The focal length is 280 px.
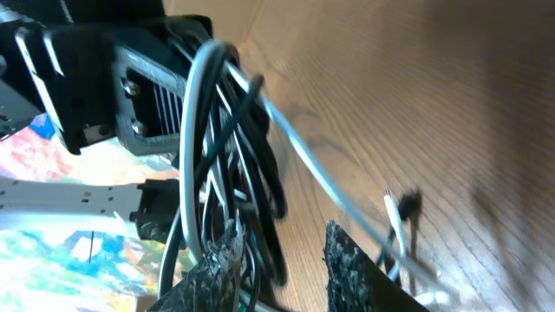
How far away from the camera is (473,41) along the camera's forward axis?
0.675 feet

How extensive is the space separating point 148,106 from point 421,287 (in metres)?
0.206

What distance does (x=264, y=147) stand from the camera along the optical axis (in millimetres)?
121

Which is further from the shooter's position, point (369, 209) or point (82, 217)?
point (82, 217)

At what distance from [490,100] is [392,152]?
0.264ft

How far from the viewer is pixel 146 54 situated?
0.122m

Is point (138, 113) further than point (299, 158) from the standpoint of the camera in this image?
No

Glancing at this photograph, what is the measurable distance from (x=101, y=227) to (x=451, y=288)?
384mm

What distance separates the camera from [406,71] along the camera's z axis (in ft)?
0.835

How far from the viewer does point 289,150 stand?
41.4 centimetres

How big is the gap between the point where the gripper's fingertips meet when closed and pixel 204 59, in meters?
0.081

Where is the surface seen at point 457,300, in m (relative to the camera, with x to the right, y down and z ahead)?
(0.112, 0.089, 0.170)

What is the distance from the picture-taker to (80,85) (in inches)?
5.18

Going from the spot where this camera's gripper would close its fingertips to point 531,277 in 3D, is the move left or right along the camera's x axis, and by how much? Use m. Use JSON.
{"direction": "right", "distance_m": 0.132}

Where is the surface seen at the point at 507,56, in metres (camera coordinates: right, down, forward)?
(0.152, -0.064, 0.182)

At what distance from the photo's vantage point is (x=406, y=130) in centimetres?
23.8

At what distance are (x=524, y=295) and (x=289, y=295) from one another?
22.8 cm

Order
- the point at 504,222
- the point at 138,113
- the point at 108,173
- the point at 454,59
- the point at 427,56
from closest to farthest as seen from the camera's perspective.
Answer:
the point at 138,113 → the point at 504,222 → the point at 454,59 → the point at 427,56 → the point at 108,173

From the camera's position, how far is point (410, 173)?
223 mm

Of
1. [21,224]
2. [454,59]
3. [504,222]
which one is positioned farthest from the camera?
[21,224]

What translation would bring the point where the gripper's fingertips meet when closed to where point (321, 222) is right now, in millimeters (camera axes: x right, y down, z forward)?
(50, 39, 210)

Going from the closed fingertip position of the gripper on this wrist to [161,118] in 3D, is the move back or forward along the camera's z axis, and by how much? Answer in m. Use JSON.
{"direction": "forward", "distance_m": 0.045}

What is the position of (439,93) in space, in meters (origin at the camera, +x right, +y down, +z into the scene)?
(0.129, -0.048, 0.219)

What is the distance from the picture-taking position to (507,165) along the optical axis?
0.166 meters

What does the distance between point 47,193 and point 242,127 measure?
38.1 cm
